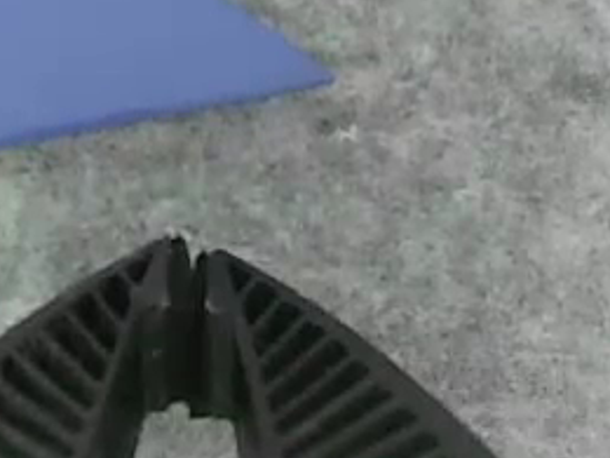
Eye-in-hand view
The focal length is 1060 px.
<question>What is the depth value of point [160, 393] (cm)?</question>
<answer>Roughly 11.8 centimetres from the viewpoint.</answer>
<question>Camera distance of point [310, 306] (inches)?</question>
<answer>Close to 4.6 inches.</answer>
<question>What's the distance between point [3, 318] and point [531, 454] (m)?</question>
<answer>0.073 metres</answer>
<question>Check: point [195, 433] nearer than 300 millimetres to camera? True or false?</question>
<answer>true</answer>
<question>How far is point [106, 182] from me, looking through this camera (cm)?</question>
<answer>13.6 centimetres, roughly.</answer>
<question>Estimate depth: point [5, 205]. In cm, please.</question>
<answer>Depth: 13.3 centimetres.</answer>
